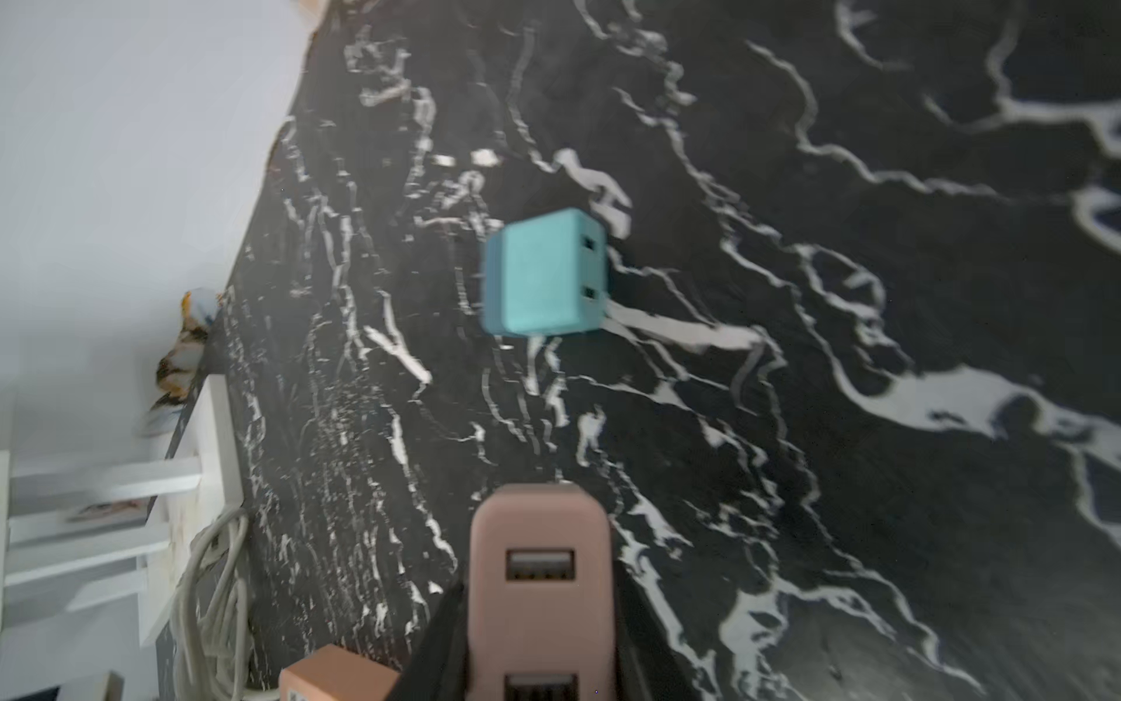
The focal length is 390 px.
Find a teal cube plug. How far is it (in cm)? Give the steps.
Position in the image: (547, 274)
Opposite edges: (482, 274), (607, 270)
Size in pixels = sqrt((607 - 482)**2 + (274 - 270)**2) = 125 px
True size ~ 5.2 cm
Distance = focal length * true size / size in pixels = 390 * 5.2 / 125 = 16.2 cm
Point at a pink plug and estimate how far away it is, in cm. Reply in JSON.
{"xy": [540, 589], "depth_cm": 7.2}
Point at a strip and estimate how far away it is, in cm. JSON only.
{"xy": [337, 673], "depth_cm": 24.2}
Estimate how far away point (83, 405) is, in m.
0.526
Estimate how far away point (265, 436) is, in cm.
37.7
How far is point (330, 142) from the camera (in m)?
0.328
